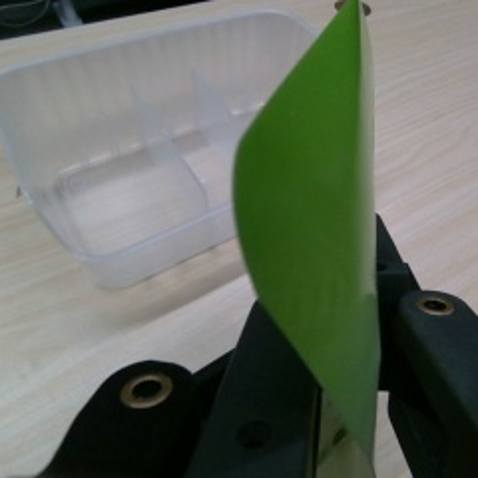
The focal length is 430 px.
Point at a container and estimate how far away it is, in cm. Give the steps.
Location: (120, 116)
Edge pixels: (141, 37), (194, 254)
Apparent span = √((194 - 141)² + (254 - 37)²) = 223 px
Real span ≈ 16.5 cm
Depth = focal length · real span / apparent span = 430 · 16.5 / 223 = 31.8 cm
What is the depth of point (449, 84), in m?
0.487
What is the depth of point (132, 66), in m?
0.322
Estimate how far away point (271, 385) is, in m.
0.062
